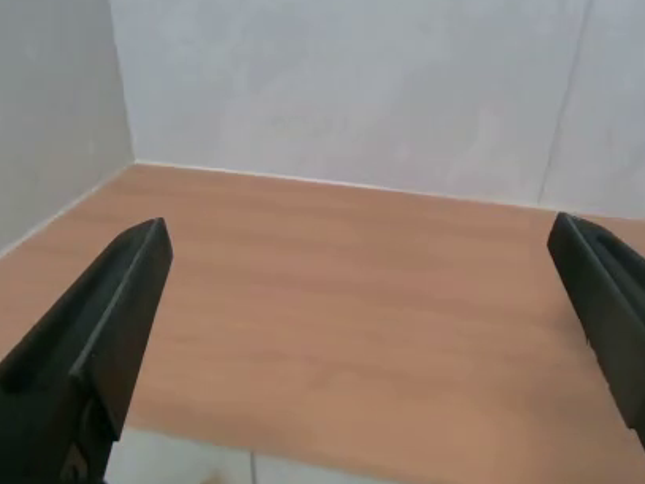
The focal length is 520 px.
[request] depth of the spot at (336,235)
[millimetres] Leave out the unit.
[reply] 813
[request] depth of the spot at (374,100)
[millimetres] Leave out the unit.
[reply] 907
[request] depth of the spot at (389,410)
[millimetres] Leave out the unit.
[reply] 501
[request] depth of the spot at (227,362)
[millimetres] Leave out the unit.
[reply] 550
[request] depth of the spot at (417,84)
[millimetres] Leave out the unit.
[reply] 881
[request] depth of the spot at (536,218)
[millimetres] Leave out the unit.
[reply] 914
